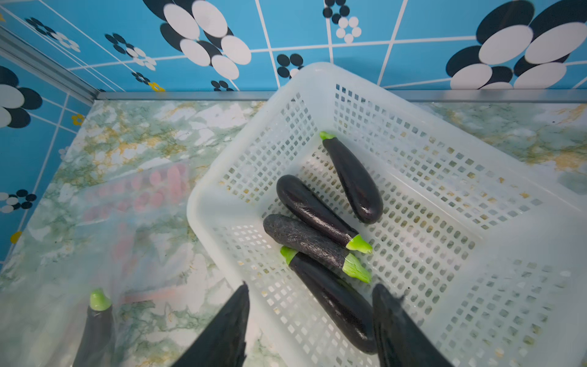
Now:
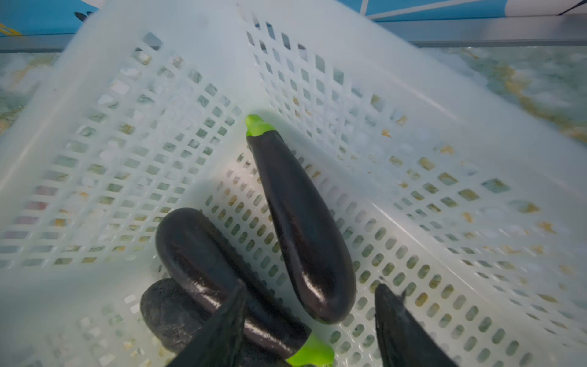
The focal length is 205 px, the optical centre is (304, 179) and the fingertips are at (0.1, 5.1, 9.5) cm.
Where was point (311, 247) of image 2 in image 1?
[361, 188]
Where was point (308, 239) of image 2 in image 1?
[359, 185]
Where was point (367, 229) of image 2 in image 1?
[386, 186]
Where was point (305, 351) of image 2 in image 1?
[357, 240]
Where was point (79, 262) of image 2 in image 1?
[239, 195]
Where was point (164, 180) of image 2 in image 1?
[279, 160]
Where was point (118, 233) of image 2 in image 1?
[255, 185]
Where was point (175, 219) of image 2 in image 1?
[285, 178]
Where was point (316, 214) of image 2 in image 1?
[362, 174]
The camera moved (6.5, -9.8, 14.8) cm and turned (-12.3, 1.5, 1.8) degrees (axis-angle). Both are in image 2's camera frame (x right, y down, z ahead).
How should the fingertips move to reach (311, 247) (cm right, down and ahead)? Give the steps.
Same point in image 1: (361, 188)
Lens distortion: small
Without the rotation = (361, 188) rotated by (12.3, -1.5, -1.8) degrees = (356, 142)
Shift in y = 142 - 247 = -105 px
Pixels from centre = 142 - 179 = -37 px
Depth = (focal length * move down - pixels from centre * move ahead) / shift = (205 * (-9.8) - (-37) * 14.8) / (-105) = (-2009 - (-547.6)) / (-105) = -1461.4 / (-105) = 13.9 cm
Right of the camera ≈ 0.5 cm
Down from the camera ≈ 4.3 cm
Offset = (right, down, depth) - fingertips = (0.5, 4.3, 13.9) - (0.1, 5.1, 9.5) = (0.4, -0.8, 4.4) cm
Between the fingers? no
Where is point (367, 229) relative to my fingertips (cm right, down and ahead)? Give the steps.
Same point in image 1: (386, 186)
Lens distortion: small
Without the rotation = (386, 186) rotated by (12.3, -1.5, -1.8) degrees = (381, 139)
Shift in y = 139 - 229 = -90 px
Pixels from centre = 139 - 179 = -40 px
Depth = (focal length * move down - pixels from centre * move ahead) / shift = (205 * (-9.8) - (-40) * 14.8) / (-90) = (-2009 - (-592)) / (-90) = -1417 / (-90) = 15.7 cm
Right of the camera ≈ 4.8 cm
Down from the camera ≈ 3.6 cm
Offset = (right, down, depth) - fingertips = (4.8, 3.6, 15.7) - (0.1, 5.1, 9.5) = (4.7, -1.5, 6.2) cm
Between the fingers? no
